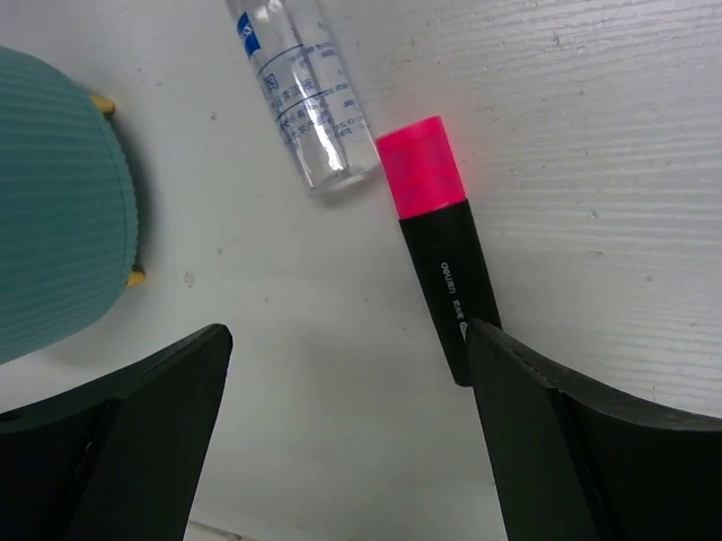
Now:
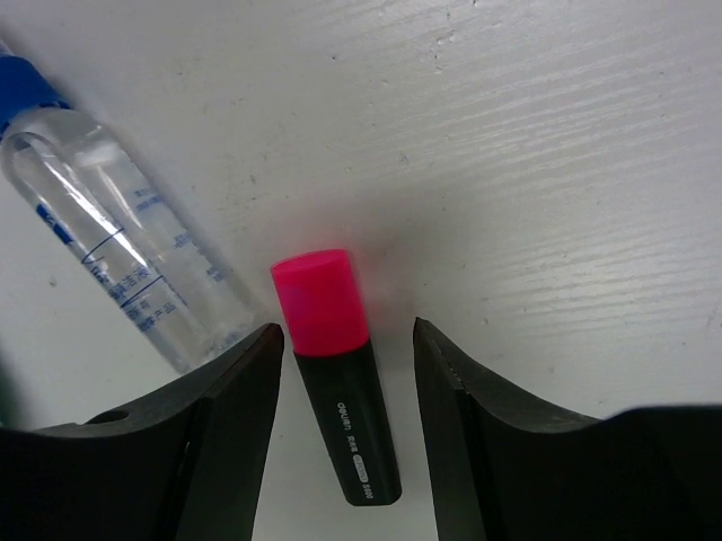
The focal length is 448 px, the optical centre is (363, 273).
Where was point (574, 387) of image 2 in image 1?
[669, 302]
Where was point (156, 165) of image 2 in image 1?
[331, 20]
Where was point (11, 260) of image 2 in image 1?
[187, 93]
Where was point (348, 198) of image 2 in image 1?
[491, 71]
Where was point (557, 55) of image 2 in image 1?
out of view
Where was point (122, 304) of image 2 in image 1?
[277, 117]
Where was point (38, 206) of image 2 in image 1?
[242, 16]
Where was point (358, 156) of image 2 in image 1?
[511, 31]
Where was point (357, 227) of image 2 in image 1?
[492, 100]
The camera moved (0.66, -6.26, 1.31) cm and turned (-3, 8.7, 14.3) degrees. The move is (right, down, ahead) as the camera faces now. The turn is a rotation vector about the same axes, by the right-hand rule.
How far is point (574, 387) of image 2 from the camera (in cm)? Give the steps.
Same point in image 1: (669, 302)
Lens distortion: small
Without the rotation = (669, 302) rotated by (3, -8.7, -14.3) degrees = (574, 215)
Disparity in y = 215 - 387 = -172 px
Pixels from centre = 215 - 273 = -58 px
Depth = (focal length · move down - pixels from centre · move ahead) / disparity = (448 · (-6.26) - (-58) · 1.31) / (-172) = (-2804.48 - (-75.98)) / (-172) = -2728.5 / (-172) = 15.9 cm
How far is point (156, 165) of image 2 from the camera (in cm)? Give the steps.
Same point in image 1: (331, 20)
Lens distortion: small
Without the rotation = (331, 20) rotated by (3, -8.7, -14.3) degrees = (190, 5)
Disparity in y = 5 - 165 = -160 px
Pixels from centre = 5 - 273 = -268 px
Depth = (focal length · move down - pixels from centre · move ahead) / disparity = (448 · (-6.26) - (-268) · 1.31) / (-160) = (-2804.48 - (-351.08)) / (-160) = -2453.4 / (-160) = 15.3 cm
